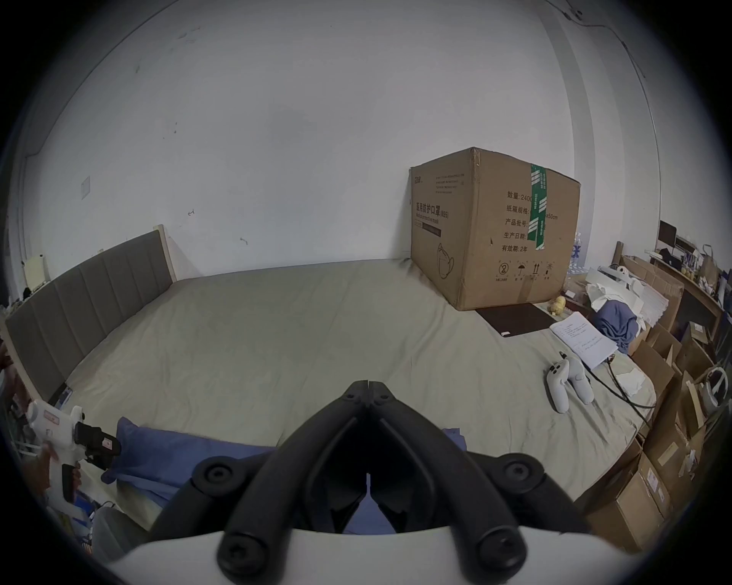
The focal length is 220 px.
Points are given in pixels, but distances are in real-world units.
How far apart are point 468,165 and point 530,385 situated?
22.47 inches

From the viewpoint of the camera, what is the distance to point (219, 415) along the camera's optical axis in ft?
1.013

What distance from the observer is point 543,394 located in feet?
1.053

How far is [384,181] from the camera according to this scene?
101.5 cm

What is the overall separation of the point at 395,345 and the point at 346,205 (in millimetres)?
807

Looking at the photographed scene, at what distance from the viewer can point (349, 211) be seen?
3.496 feet

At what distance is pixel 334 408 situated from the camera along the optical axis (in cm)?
8.2

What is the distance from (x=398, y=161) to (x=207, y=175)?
103.3cm

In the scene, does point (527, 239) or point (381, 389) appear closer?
point (381, 389)

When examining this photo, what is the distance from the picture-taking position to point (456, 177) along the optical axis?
1.865ft

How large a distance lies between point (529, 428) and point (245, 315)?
810mm

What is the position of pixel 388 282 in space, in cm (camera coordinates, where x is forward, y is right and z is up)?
(86.0, 9.0, 4.1)

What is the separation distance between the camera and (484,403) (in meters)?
0.335

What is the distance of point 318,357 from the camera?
0.474 meters

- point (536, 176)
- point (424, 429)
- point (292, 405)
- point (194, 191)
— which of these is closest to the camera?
point (424, 429)

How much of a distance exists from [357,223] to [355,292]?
18.86 inches

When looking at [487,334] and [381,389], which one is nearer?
[381,389]

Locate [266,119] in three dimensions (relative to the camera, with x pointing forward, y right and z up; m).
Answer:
(0.792, -0.502, 0.880)

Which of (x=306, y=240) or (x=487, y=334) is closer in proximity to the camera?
(x=487, y=334)

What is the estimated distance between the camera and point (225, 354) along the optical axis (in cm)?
47.1

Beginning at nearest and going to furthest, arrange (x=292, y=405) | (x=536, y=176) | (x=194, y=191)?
(x=292, y=405) < (x=536, y=176) < (x=194, y=191)

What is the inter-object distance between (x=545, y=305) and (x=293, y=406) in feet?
2.894

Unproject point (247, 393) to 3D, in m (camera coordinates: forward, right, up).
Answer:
(0.367, -0.238, -0.202)
